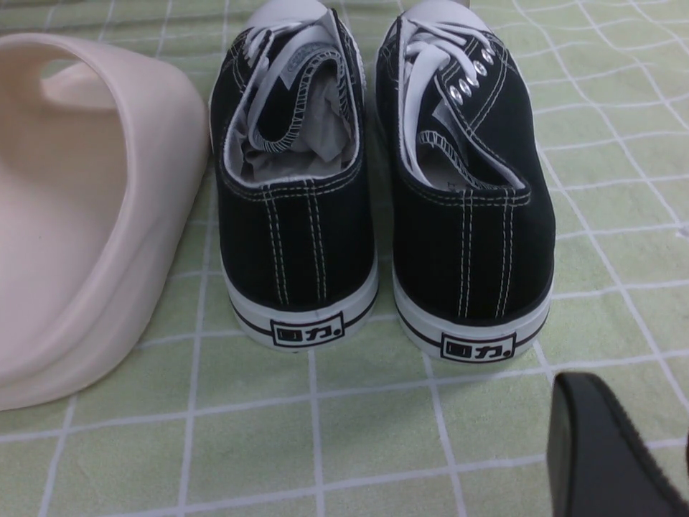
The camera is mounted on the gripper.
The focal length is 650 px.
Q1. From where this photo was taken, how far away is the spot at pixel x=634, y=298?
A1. 0.285 m.

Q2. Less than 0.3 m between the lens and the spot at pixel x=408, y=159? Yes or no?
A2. Yes.

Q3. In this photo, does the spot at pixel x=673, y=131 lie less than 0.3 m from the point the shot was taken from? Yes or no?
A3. No.

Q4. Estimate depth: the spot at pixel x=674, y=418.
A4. 0.239 m.

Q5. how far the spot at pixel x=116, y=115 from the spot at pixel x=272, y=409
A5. 0.204 m.

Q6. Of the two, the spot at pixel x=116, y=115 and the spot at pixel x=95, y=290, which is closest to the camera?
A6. The spot at pixel x=95, y=290.

